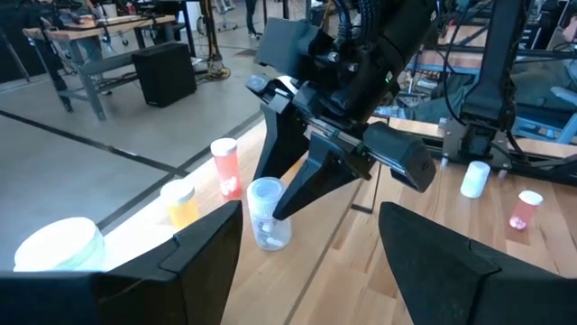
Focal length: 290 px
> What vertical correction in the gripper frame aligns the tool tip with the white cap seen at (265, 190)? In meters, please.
down 0.046
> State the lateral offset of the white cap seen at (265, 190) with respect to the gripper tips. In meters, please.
left 0.031
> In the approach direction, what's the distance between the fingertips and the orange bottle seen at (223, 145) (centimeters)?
19.6
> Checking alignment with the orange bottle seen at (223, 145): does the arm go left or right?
left
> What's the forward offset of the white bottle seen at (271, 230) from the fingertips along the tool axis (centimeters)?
11.6
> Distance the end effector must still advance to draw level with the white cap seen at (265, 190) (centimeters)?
12.1
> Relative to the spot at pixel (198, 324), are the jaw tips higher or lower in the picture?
higher
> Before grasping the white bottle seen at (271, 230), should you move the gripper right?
no
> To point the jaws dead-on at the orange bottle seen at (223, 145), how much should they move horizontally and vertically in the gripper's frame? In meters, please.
left 0.081; down 0.030
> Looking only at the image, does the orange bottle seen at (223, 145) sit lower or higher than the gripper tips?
higher
